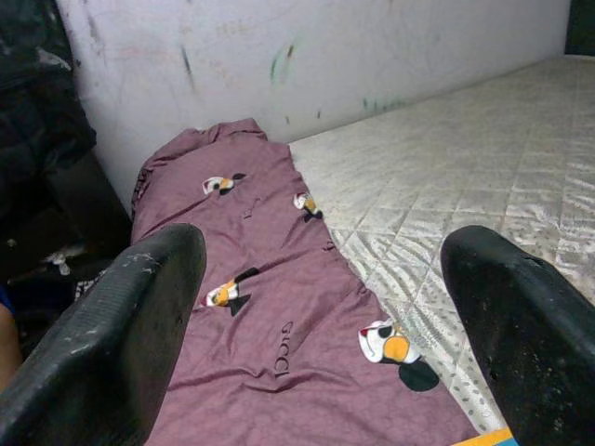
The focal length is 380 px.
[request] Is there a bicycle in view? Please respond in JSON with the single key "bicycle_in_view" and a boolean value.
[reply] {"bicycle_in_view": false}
[request] Say whether pixel x=122, y=56 is located less than 60 cm from the camera that shot this.
[reply] no
[request] How far is pixel x=214, y=54 from where the picture was taken in centimetres? A rough figure will do. Number only.
[reply] 118
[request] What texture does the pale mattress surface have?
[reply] Quilted, with stitched lines
[request] The purple blanket at x=279, y=344 or pixel x=386, y=157, farther from camera?
[reply] pixel x=386, y=157
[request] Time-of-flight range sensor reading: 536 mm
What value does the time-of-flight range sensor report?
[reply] 536 mm
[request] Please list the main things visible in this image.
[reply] Purple fabric, pale mattress, wall, black gripper fingers
